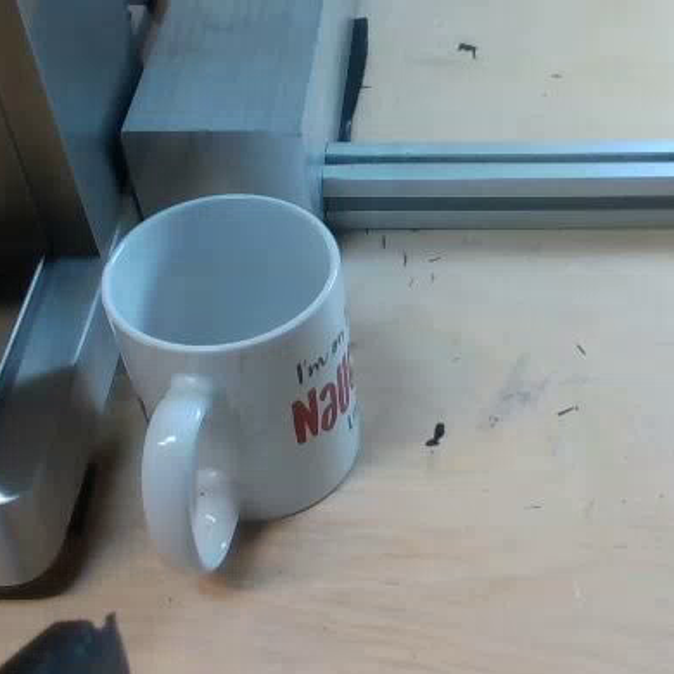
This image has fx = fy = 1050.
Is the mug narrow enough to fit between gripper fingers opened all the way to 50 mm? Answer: No.
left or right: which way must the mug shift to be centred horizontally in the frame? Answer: Right.
